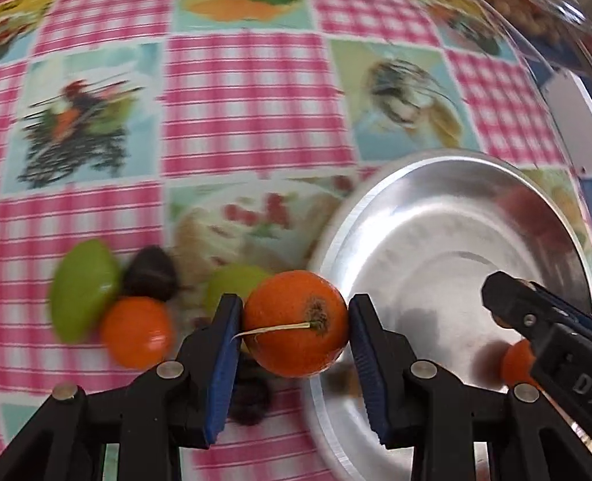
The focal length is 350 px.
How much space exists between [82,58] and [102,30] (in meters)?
0.034

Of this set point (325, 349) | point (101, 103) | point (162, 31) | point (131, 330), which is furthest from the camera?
point (162, 31)

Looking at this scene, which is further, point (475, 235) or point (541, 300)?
point (475, 235)

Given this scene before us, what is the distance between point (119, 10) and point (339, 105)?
213 millimetres

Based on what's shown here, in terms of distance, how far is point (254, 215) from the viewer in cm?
20.5

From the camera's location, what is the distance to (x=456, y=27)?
0.989ft

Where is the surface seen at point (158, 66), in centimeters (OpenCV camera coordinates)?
(-10.1, -12.6, 22.1)

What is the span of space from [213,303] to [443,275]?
0.480ft

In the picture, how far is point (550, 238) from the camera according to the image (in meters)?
0.222

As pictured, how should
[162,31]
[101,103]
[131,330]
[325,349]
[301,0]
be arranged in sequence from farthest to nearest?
[301,0] > [162,31] > [101,103] > [131,330] > [325,349]

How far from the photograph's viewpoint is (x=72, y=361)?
0.162 meters

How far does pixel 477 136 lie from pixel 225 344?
0.266 m

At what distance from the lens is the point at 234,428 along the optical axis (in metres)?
0.170

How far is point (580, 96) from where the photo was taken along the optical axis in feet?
0.852

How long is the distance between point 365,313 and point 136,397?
7.2cm

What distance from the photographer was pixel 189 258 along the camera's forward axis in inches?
7.55

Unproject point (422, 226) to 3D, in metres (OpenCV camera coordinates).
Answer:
(0.083, -0.009, 0.222)

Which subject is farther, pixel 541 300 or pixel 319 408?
pixel 319 408

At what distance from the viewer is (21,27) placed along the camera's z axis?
209 millimetres

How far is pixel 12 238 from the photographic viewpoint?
17.1cm

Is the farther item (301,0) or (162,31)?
(301,0)

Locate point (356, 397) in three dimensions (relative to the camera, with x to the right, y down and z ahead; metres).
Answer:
(0.034, 0.089, 0.184)

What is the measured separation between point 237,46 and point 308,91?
67mm
